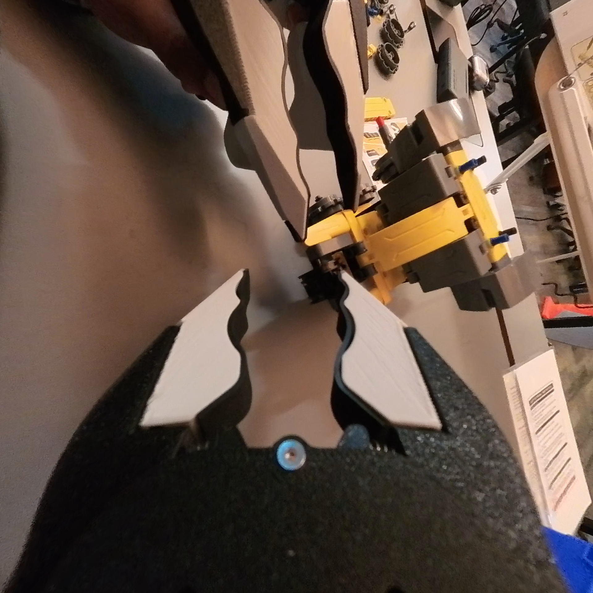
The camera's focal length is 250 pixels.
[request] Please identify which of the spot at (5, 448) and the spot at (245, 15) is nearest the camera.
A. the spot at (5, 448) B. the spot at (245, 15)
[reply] B
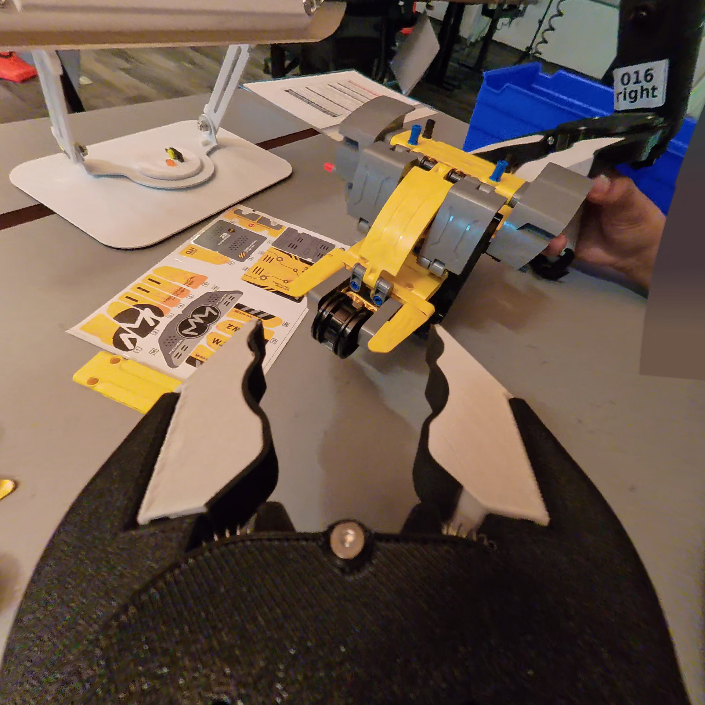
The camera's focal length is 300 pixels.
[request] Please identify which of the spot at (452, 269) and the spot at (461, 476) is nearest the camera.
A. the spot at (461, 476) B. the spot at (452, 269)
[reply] A
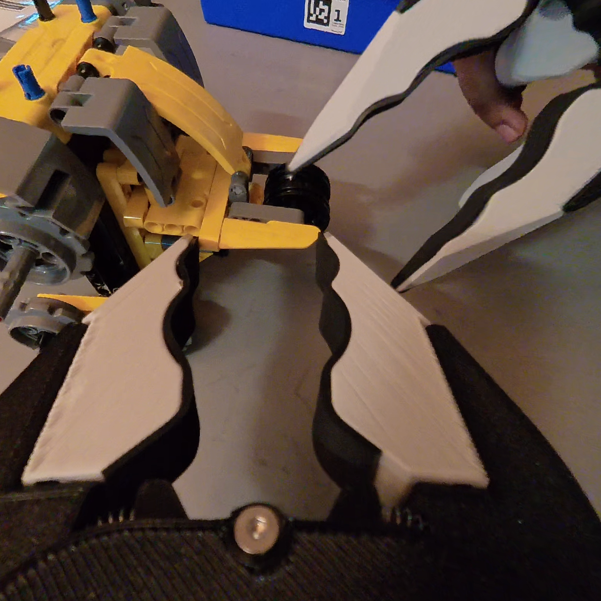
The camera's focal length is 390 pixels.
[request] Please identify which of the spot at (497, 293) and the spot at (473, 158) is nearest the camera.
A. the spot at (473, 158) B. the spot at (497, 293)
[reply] B
